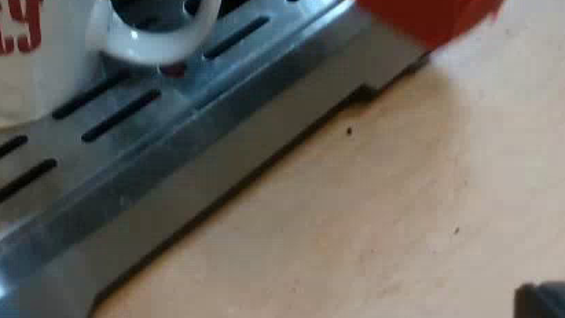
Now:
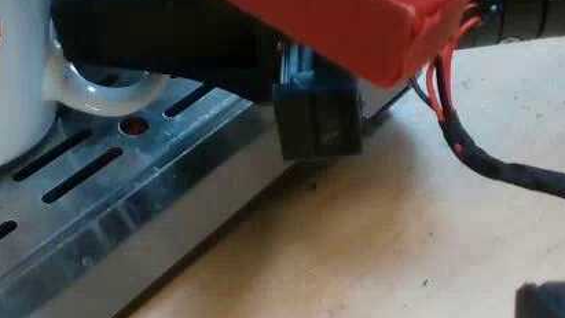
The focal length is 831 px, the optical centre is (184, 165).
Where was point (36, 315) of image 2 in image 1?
[74, 251]
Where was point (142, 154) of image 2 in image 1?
[180, 96]
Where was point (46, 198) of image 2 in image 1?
[85, 138]
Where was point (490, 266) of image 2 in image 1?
[523, 216]
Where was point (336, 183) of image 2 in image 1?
[372, 128]
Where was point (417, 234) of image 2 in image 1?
[451, 182]
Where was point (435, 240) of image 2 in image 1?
[469, 188]
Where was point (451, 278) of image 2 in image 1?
[483, 227]
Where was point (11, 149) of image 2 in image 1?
[52, 87]
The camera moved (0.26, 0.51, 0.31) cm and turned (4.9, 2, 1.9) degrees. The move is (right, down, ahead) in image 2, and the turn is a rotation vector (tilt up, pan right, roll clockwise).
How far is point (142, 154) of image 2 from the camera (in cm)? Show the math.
In image 1: (180, 96)
Lens distortion: small
Without the rotation = (180, 96) rotated by (-4.9, -2, -1.9) degrees = (150, 168)
Shift in y = 168 - 154 = 14 px
Pixels from centre = 168 - 165 = 3 px
Depth = (focal length * move down - pixels from centre * move ahead) / shift = (831 * 0.51 - 3 * 0.31) / 14 = (423.81 - 0.93) / 14 = 422.88 / 14 = 30.2 cm
